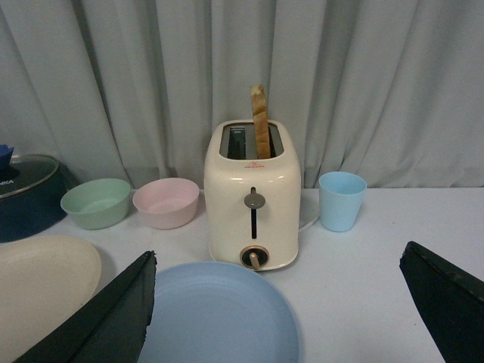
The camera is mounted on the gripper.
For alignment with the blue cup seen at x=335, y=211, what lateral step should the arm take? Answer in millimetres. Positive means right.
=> +140
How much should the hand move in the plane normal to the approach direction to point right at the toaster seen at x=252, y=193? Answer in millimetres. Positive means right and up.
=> [+3, -114]
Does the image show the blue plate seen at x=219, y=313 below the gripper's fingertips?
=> yes
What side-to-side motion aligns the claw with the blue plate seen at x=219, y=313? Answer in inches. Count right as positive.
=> -1.4
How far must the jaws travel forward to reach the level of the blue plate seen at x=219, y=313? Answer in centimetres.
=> 16.5
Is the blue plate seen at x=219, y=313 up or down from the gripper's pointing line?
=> down
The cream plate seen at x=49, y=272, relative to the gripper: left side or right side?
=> left
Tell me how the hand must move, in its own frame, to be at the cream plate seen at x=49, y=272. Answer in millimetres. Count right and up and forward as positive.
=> [-287, -255, +233]
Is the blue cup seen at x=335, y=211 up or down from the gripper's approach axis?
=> down
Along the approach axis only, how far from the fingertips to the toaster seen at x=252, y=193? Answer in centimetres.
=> 22.3
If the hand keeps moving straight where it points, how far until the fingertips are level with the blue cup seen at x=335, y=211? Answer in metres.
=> 0.321
